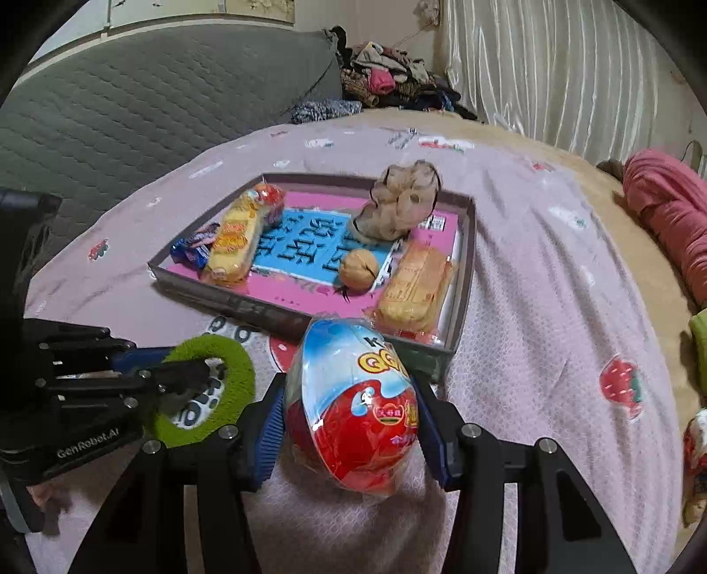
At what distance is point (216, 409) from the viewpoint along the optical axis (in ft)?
0.426

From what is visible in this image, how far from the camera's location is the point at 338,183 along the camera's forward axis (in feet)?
1.124

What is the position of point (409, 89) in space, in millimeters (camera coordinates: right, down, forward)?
(369, -1382, 1266)

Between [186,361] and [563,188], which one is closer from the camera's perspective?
[186,361]

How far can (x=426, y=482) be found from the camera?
0.383 ft

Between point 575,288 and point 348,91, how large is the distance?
170.5 centimetres

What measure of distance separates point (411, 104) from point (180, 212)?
162.0 cm

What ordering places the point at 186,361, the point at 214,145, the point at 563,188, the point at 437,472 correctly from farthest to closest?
1. the point at 214,145
2. the point at 563,188
3. the point at 186,361
4. the point at 437,472

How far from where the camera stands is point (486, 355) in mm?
172

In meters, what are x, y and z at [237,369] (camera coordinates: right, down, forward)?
(-0.066, 0.035, 0.145)

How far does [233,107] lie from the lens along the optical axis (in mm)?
719

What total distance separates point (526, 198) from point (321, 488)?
0.450 meters

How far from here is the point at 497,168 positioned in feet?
1.410

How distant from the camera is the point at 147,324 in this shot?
8.26 inches

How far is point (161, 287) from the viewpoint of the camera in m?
0.246

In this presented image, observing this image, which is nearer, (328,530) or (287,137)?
(328,530)

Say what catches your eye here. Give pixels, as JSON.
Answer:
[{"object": "grey quilted headboard", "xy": [132, 111]}]

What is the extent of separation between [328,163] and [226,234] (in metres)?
0.278
